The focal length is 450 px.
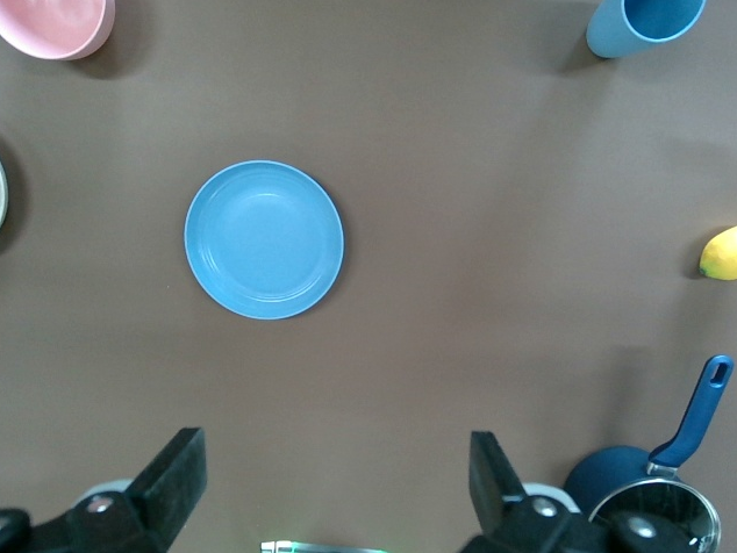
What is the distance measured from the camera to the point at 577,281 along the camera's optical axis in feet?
1.920

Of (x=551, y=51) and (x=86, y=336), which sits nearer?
(x=551, y=51)

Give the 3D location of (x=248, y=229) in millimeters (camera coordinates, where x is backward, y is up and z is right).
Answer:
(-578, 60, -154)

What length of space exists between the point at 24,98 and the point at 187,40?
0.219 metres

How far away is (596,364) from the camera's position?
608mm

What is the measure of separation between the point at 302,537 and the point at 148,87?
663mm

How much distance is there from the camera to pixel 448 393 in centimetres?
62.1

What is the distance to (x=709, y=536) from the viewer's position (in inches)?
22.07

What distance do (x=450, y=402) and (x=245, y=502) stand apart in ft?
1.116

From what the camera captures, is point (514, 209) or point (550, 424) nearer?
point (514, 209)

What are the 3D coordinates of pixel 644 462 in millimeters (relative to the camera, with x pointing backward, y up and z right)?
(-580, -245, 362)

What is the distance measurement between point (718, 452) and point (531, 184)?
47.4cm

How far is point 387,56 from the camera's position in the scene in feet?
1.761

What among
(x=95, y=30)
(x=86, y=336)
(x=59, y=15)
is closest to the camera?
(x=95, y=30)

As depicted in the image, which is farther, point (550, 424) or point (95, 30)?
point (550, 424)

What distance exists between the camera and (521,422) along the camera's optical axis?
628 mm

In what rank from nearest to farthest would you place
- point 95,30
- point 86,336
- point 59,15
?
point 95,30
point 59,15
point 86,336

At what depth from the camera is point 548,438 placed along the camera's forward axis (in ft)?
2.073

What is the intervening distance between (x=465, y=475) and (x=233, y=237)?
0.468 m

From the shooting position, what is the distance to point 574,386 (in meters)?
0.615

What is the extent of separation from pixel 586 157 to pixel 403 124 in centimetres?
23.0

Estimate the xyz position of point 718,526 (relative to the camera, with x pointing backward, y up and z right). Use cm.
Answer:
(-55.8, -31.5, 44.0)

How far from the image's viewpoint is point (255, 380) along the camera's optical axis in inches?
24.60
